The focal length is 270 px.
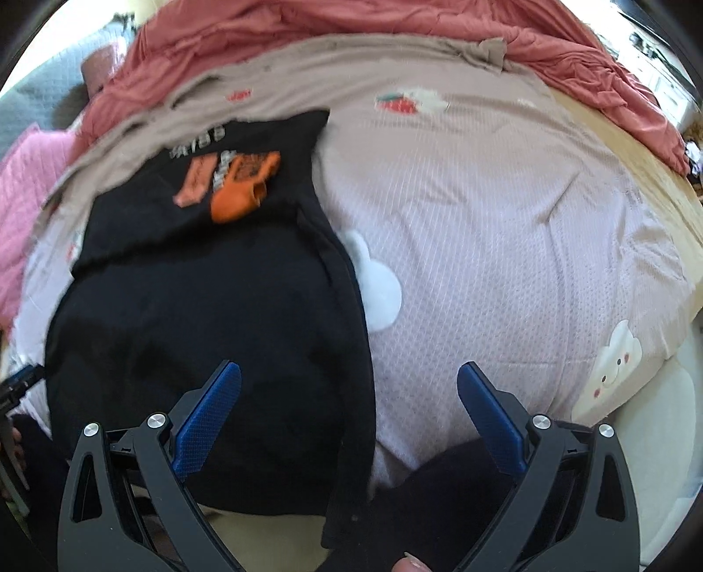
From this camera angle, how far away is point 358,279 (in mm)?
187

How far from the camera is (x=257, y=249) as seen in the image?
20.7 cm

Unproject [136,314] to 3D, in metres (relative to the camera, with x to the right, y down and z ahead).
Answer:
(-0.186, 0.022, 0.182)

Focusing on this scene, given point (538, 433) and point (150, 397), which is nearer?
point (538, 433)

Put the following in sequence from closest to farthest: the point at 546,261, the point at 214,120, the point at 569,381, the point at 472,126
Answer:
the point at 569,381 < the point at 546,261 < the point at 472,126 < the point at 214,120

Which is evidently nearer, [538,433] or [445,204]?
[538,433]

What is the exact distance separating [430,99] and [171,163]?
0.37 meters

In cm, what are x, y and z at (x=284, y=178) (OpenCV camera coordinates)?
(-6.0, -10.5, 23.6)

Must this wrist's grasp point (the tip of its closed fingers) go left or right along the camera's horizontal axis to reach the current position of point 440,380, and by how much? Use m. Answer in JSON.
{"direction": "right", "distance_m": 0.056}

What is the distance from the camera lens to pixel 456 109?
27.1cm

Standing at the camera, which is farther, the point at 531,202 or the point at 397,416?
the point at 531,202

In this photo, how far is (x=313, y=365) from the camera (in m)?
0.16

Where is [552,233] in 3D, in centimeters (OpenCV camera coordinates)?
(18.4, -5.1, 18.8)

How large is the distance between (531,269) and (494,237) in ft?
0.13

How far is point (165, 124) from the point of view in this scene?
14.63 inches

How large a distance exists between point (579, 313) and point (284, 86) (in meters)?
0.50

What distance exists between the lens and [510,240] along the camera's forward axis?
0.19 m

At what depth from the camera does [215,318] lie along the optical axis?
177 millimetres

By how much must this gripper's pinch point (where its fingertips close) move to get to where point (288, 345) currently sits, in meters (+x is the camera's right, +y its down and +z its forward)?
(-0.039, -0.002, 0.036)

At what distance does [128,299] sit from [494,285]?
0.31m

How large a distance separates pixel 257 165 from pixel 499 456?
0.29 m

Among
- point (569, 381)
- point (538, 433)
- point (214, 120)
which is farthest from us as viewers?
point (214, 120)

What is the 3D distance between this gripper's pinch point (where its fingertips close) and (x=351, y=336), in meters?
0.03

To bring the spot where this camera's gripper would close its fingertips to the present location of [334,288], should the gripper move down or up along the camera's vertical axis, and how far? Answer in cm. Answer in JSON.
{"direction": "up", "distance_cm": 3.7}

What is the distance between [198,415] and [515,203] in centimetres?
27.1

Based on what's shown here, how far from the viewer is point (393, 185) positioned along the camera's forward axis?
0.23 meters

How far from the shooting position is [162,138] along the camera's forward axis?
33.8cm
